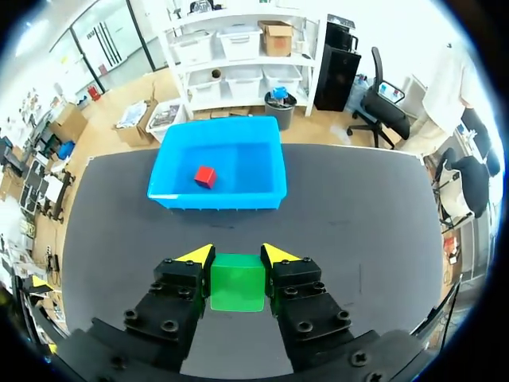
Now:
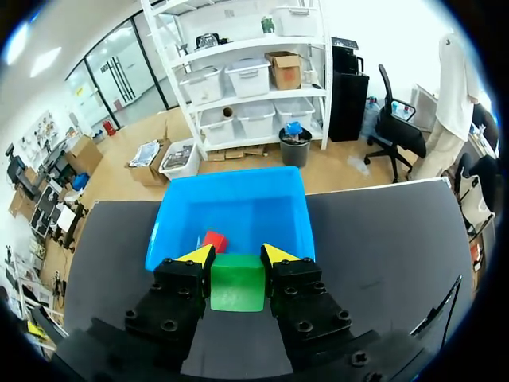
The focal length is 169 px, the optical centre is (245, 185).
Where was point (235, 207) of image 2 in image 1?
[222, 150]
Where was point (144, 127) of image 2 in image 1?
[130, 89]
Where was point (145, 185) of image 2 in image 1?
[131, 145]
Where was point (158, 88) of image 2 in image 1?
[145, 50]
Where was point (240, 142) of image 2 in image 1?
[226, 103]
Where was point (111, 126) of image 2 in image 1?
[96, 91]
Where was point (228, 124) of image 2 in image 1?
[216, 85]
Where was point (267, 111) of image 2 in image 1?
[255, 75]
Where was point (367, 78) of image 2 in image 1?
[358, 56]
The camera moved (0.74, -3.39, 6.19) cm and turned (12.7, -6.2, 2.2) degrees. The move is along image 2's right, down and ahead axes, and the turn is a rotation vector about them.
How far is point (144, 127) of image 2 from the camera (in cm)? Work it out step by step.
In image 1: (130, 89)
Lens distortion: too large to triangulate
Estimated depth ≈ 246.2 cm
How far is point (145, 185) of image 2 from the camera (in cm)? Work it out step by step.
In image 1: (131, 145)
Lens distortion: too large to triangulate
Estimated depth ≈ 147.4 cm
